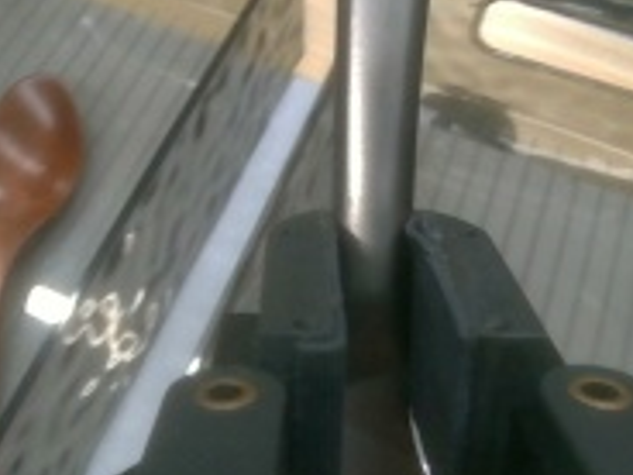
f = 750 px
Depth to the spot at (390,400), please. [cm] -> 9.1 cm, roughly.
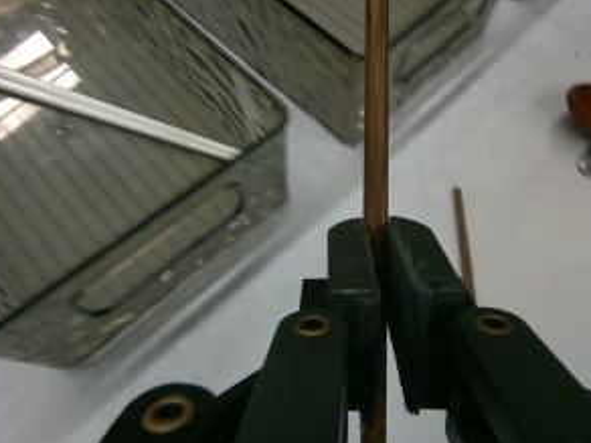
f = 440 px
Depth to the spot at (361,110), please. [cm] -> 23.8 cm, roughly.
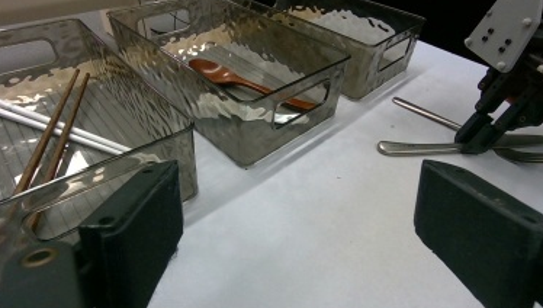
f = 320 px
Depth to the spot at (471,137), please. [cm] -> 34.7 cm, roughly.
